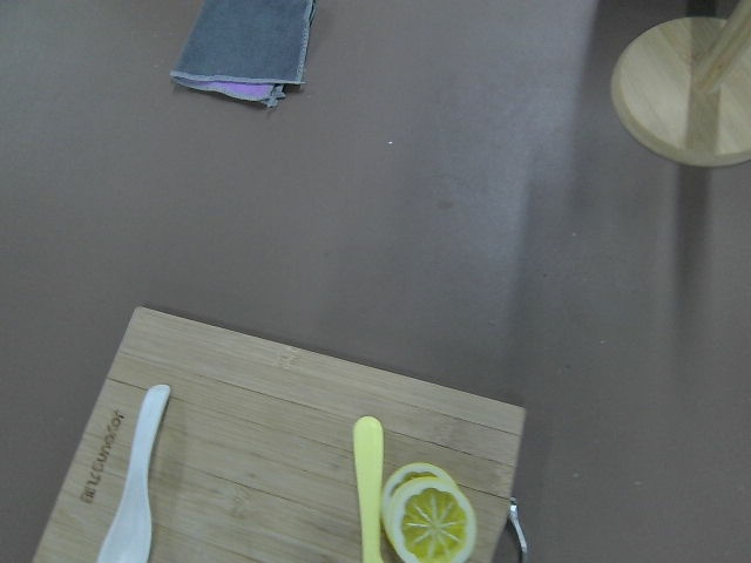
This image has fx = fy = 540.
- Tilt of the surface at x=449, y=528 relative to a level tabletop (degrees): 3
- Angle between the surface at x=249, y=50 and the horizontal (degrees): 2
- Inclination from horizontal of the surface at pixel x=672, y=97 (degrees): 2
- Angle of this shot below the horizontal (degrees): 70
